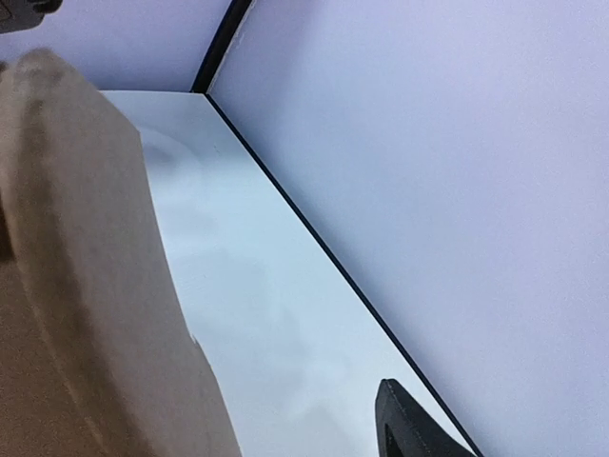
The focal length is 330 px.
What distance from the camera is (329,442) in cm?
32.3

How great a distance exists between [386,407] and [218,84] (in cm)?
76.7

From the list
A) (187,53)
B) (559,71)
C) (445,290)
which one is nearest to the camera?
(559,71)

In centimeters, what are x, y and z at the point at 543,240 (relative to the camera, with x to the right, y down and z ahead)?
(33.2, 1.5, 35.0)

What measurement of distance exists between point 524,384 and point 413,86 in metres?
0.49

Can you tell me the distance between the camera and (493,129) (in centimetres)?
37.2

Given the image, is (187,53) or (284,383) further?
(187,53)

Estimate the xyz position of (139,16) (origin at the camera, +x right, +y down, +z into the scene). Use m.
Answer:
(-0.311, -0.421, 0.500)

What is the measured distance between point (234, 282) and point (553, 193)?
1.436 feet

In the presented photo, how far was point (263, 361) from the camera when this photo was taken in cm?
35.6

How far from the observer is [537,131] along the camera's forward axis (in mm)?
333

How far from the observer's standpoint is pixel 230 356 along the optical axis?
13.37 inches

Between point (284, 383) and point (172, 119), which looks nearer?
point (284, 383)

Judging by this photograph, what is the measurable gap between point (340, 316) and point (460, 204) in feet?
0.79

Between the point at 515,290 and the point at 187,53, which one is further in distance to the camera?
the point at 187,53

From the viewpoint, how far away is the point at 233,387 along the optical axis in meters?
0.32

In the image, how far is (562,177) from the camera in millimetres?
320

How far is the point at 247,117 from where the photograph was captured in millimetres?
660

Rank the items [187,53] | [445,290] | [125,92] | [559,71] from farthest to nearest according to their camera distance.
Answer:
[187,53], [125,92], [445,290], [559,71]

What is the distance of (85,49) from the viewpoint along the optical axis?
46.8 centimetres

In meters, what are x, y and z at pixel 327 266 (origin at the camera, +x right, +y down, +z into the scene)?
(0.052, 0.060, 0.527)

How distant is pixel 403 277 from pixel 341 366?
17.9 centimetres

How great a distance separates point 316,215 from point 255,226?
13.6cm
